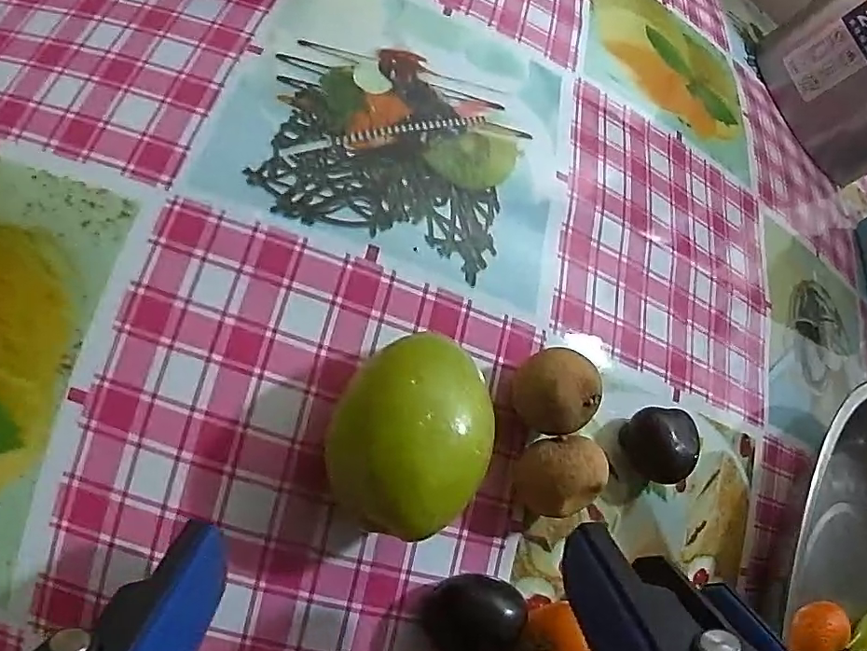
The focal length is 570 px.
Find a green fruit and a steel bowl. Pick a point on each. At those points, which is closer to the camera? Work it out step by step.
Green fruit: pixel (409, 438), depth ≈ 12.0 cm
Steel bowl: pixel (865, 543), depth ≈ 23.9 cm
Comparison: 12.0 < 23.9
Closer: green fruit
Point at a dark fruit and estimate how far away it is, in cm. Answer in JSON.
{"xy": [472, 615], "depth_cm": 13.5}
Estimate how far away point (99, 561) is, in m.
0.123
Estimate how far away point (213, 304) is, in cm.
14.7
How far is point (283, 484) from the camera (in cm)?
14.4
